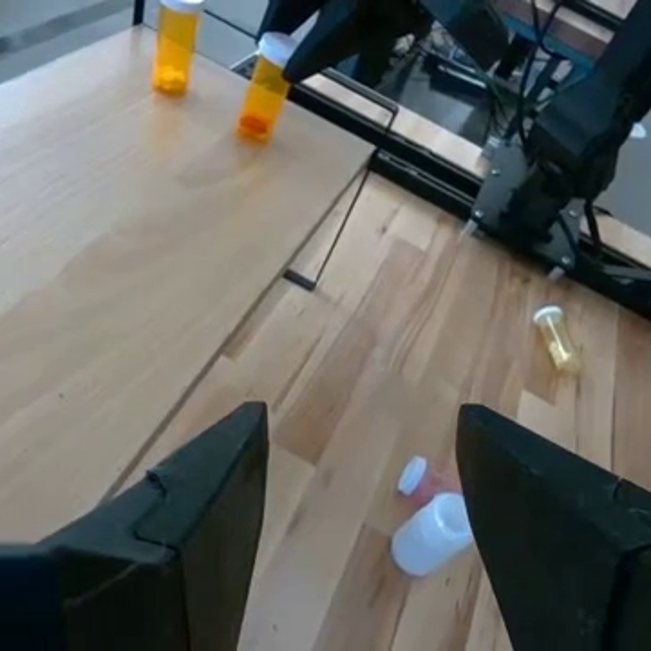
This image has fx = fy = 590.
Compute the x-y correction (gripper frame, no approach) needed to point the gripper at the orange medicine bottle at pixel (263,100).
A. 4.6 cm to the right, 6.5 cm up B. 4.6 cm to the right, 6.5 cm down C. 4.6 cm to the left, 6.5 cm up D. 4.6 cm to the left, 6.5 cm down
C

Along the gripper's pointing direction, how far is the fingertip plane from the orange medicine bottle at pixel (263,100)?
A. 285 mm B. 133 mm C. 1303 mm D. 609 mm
A

